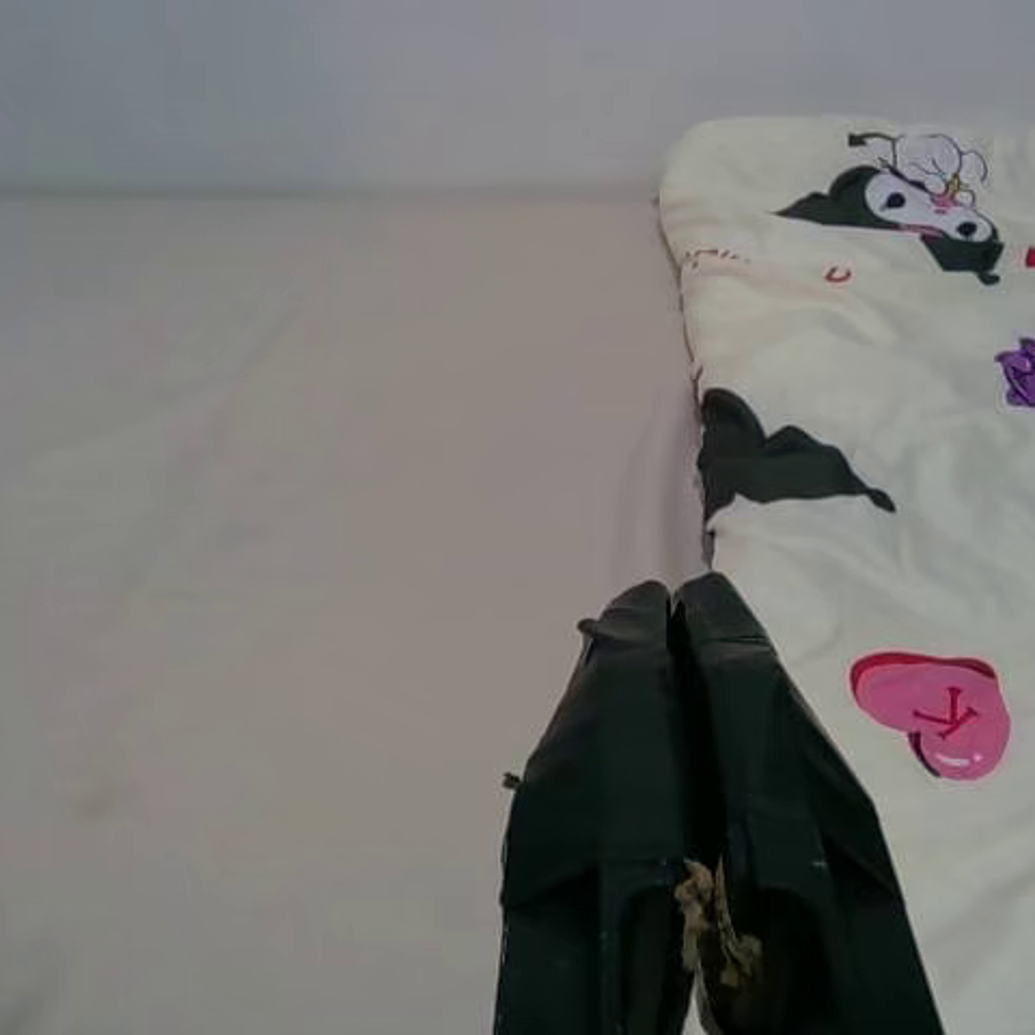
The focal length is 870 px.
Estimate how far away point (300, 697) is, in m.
0.464
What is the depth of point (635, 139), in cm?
90.2
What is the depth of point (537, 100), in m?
0.884
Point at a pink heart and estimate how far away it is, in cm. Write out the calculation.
Pixel: (941, 701)
Endpoints: (864, 710), (1010, 723)
Apparent span = √((1010 - 864)² + (723 - 710)²) = 147 px
Real span ≈ 6.4 cm
Distance from the camera = focal length × real span / apparent span = 870 × 6.4 / 147 = 37.9 cm
